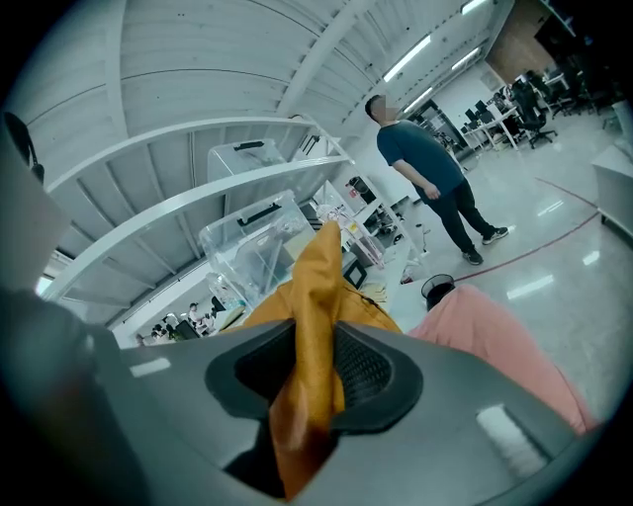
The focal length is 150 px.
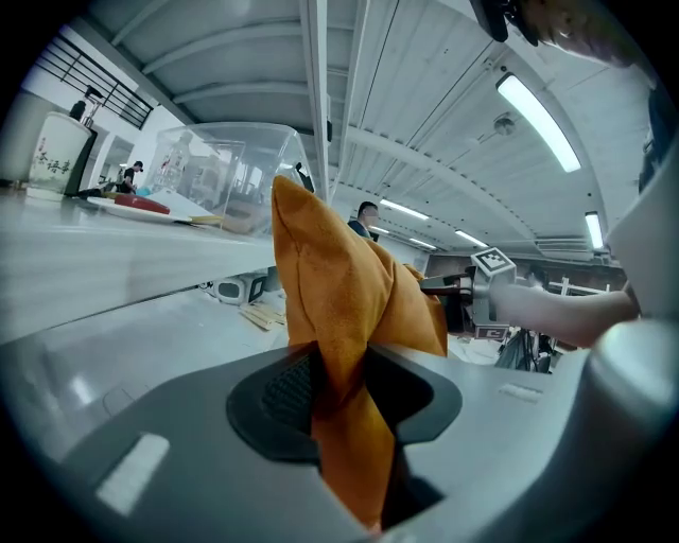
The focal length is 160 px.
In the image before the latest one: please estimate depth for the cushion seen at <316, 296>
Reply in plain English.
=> Roughly 10.9 cm from the viewpoint.
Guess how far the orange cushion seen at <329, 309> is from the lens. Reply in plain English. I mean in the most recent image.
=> I'd say 9.2 cm.
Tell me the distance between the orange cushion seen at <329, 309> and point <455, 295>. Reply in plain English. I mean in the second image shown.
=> About 28.1 cm apart.
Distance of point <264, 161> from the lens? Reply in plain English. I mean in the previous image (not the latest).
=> Depth: 75.6 cm.
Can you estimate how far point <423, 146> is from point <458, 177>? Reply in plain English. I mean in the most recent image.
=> 81.9 cm or so.
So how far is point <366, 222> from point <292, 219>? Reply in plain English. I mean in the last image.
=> It comes to 183.8 cm.
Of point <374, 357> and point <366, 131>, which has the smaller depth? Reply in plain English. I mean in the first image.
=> I'd say point <374, 357>.
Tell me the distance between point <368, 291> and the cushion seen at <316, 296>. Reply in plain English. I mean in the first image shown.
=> Around 82.9 cm.
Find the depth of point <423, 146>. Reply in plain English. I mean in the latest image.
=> It's about 185.8 cm away.
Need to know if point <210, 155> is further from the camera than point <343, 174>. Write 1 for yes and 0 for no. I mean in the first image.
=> 0
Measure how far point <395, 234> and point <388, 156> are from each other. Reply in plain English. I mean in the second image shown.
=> 281.9 cm
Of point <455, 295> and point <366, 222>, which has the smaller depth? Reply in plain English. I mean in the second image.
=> Looks like point <455, 295>.
